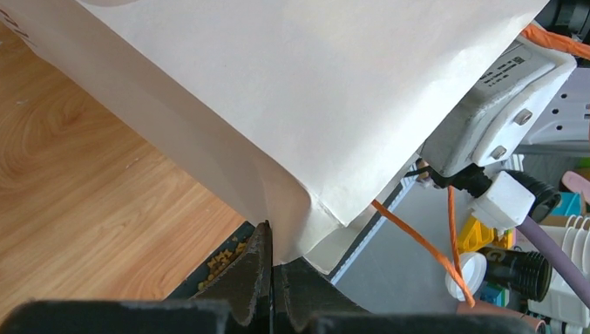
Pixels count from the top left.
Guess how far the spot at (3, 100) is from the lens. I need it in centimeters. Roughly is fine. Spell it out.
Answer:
twenty-five centimetres
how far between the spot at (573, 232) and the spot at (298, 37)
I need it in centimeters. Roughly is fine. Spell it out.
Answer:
eighty-six centimetres
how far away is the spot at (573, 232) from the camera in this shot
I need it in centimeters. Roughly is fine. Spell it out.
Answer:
seventy-seven centimetres
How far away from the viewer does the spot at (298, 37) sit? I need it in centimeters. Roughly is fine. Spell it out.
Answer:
fourteen centimetres
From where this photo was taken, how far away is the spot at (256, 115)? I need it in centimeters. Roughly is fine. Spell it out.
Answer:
thirteen centimetres
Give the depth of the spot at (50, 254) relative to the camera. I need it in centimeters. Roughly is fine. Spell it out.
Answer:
twenty-seven centimetres
